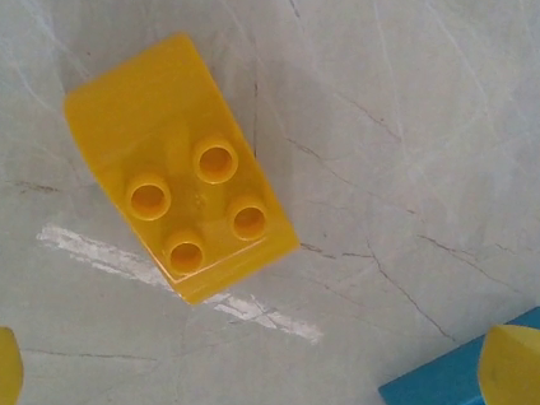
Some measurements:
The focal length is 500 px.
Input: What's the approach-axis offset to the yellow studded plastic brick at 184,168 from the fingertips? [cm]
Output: Around 2.8 centimeters to go.
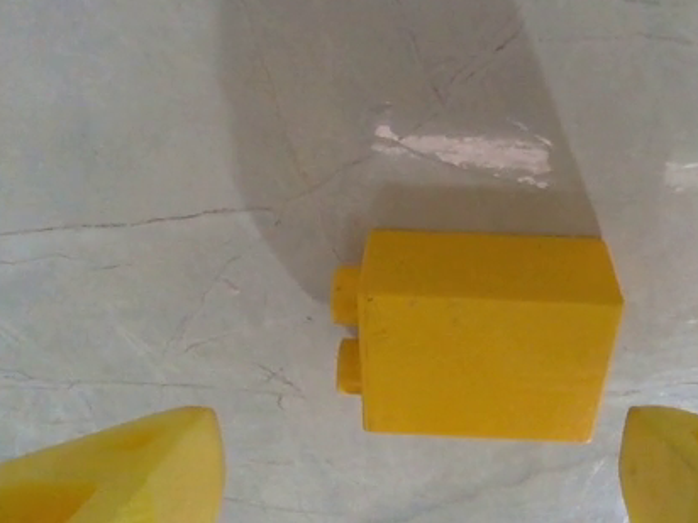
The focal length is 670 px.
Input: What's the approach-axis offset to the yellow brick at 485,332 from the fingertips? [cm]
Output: Around 1.1 centimeters to go.
